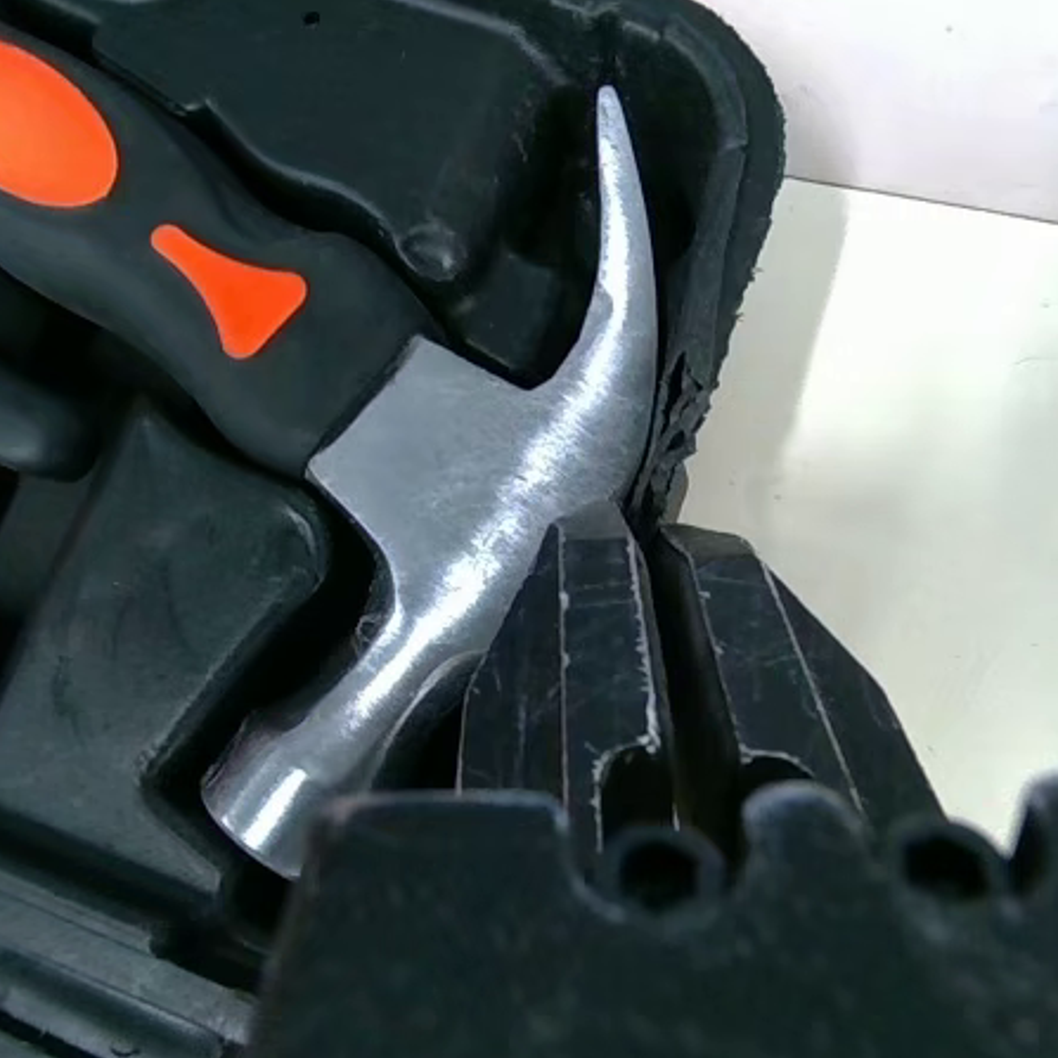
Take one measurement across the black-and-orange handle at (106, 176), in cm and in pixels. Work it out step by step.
Real size ≈ 2.9 cm
Opposite edges: (26, 282), (157, 111)
Apparent size = √((157 - 26)² + (282 - 111)²) = 215 px
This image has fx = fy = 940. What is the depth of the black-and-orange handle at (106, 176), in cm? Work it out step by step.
Distance = focal length · real size / apparent size = 940 · 2.9 / 215 = 12.7 cm
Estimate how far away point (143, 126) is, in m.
0.126
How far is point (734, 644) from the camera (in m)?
0.077
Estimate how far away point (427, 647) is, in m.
0.113
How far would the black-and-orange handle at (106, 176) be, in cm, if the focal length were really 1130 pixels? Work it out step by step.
Distance = focal length · real size / apparent size = 1130 · 2.9 / 215 = 15.2 cm
